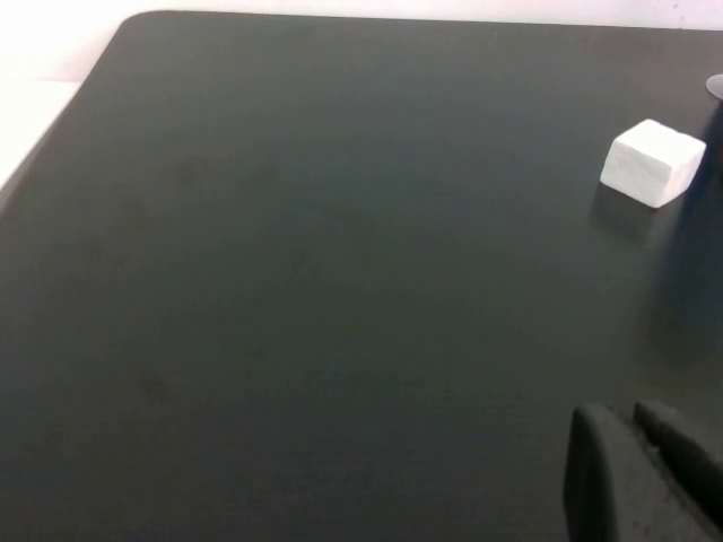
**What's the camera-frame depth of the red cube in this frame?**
I'd need a view that shows the red cube, and this one doesn't.

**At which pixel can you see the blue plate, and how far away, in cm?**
I don't see any blue plate in this image.

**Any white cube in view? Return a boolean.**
True

